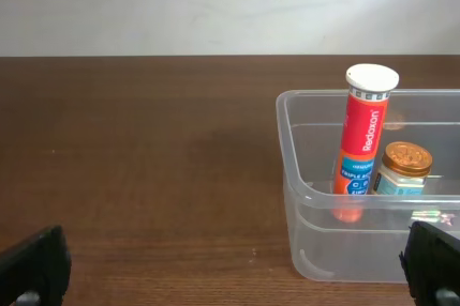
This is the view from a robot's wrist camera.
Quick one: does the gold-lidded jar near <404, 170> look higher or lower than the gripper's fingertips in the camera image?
higher
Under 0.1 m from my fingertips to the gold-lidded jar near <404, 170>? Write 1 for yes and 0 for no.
0
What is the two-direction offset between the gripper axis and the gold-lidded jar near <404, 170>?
right: 0.139 m; down: 0.095 m
